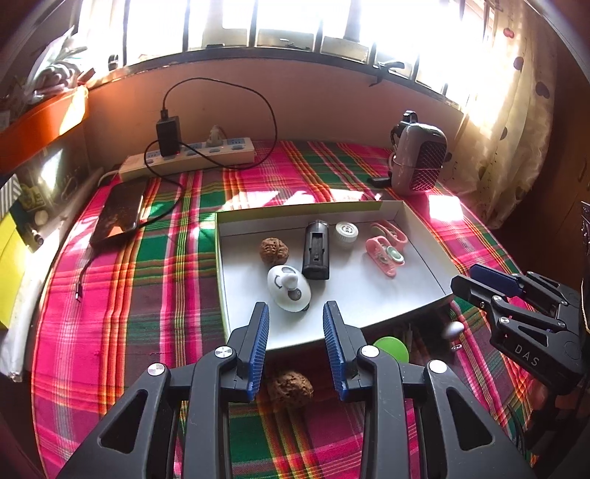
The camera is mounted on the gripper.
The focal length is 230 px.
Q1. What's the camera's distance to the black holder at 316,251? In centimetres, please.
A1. 21.9

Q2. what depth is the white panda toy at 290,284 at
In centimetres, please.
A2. 18.6

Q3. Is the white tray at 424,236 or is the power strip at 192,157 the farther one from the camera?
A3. power strip

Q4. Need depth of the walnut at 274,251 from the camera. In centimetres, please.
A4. 20.9

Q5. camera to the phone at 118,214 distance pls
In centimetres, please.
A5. 23.9

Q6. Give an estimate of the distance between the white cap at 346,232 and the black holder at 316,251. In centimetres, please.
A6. 4.8

